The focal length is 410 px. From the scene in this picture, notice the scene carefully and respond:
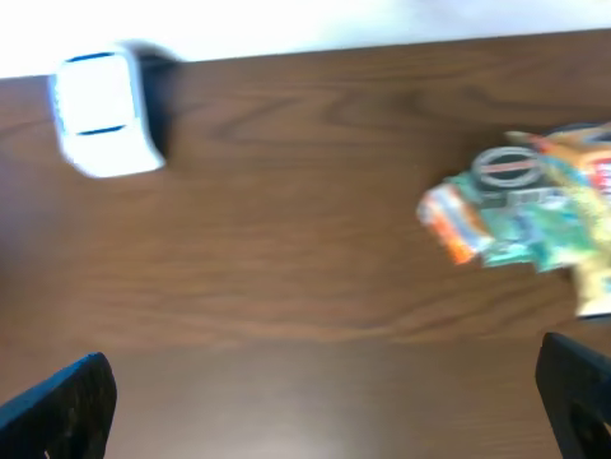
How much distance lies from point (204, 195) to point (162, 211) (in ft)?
0.174

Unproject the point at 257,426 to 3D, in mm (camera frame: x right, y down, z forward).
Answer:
(-48, 197, 414)

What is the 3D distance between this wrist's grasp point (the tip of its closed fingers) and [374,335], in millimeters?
343

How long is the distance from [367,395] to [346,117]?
0.309 metres

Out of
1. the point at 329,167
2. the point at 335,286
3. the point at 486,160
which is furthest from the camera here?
the point at 329,167

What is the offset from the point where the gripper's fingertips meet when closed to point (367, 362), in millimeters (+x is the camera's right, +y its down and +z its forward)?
(61, 100, 322)

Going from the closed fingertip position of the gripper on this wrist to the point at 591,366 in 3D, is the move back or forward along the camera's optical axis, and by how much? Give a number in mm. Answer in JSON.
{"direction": "back", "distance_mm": 19}

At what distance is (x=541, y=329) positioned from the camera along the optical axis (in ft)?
1.324

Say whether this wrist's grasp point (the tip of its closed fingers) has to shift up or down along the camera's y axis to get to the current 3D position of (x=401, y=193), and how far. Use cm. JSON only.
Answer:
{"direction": "up", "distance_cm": 7.5}

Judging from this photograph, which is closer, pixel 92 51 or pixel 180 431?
pixel 180 431

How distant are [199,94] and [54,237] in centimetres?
24.6

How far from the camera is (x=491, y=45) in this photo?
492mm

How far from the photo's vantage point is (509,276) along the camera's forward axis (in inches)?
16.56

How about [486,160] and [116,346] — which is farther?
[116,346]

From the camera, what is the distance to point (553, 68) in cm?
47.4

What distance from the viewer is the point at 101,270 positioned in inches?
18.82

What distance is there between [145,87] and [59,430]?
53.6 cm

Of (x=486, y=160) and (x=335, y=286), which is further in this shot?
(x=335, y=286)

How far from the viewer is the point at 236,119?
20.02 inches

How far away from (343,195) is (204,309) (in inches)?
7.76

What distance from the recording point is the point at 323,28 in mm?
481

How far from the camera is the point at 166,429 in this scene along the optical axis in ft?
1.392

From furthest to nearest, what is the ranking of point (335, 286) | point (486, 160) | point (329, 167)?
point (329, 167)
point (335, 286)
point (486, 160)

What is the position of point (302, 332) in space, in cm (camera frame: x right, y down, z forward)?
(-0.3, 10.7, 43.2)

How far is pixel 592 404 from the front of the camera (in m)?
0.076

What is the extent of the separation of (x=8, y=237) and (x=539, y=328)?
0.608 meters

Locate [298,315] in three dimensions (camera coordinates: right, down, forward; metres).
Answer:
(-0.007, 0.091, 0.437)
